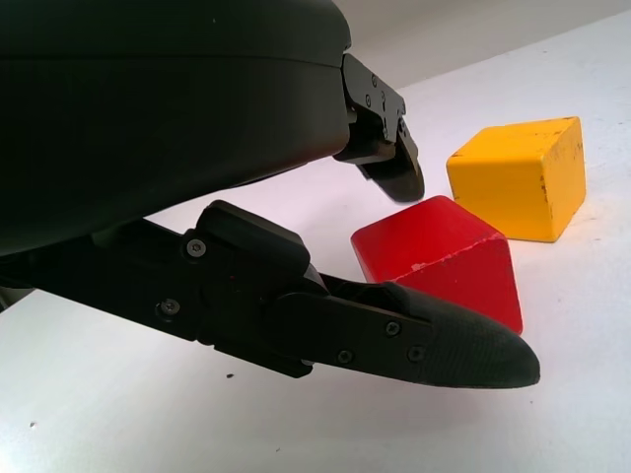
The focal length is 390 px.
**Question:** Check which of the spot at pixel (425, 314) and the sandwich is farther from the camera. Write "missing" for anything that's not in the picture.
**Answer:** missing

**Question:** What is the depth value of the yellow block? Write "missing" for anything that's not in the picture.
**Answer:** around 16.7 cm

